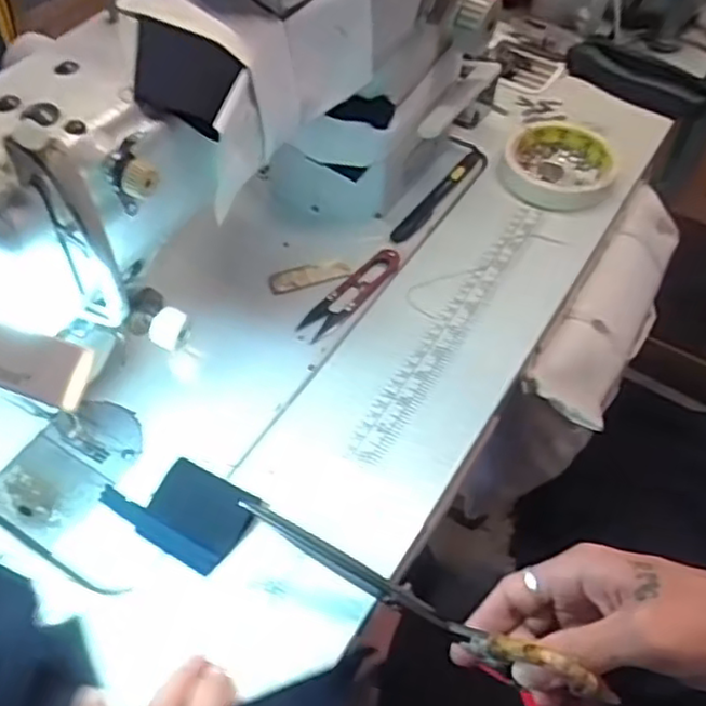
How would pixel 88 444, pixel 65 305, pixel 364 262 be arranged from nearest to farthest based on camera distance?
1. pixel 65 305
2. pixel 88 444
3. pixel 364 262

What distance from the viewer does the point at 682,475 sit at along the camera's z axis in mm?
738

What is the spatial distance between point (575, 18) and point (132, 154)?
0.620 meters

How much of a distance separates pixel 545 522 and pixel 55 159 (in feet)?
1.896

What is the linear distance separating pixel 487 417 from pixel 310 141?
23.0cm

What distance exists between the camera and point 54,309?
0.341 m

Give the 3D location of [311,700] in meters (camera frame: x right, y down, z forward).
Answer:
(-0.021, 0.176, 0.379)

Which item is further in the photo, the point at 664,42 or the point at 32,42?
the point at 664,42

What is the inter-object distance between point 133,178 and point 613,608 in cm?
29.7

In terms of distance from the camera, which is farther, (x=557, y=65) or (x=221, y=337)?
(x=557, y=65)

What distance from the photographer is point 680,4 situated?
803mm

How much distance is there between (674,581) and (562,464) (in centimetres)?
29.1

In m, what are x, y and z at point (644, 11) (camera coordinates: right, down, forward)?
(0.292, -0.343, 0.791)

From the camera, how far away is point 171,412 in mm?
482

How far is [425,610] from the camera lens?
1.290 feet

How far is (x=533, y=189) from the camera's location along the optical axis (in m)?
0.632

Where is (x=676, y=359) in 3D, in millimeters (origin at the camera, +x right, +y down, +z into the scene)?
(545, 12, 1311)

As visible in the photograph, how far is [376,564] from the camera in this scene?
436 mm

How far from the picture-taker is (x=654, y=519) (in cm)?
70.8

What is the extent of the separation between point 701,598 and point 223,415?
28.6 centimetres

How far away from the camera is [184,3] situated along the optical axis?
37.4 centimetres

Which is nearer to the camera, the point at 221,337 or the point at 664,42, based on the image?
the point at 221,337

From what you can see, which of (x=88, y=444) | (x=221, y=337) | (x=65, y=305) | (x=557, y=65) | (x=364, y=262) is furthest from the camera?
(x=557, y=65)
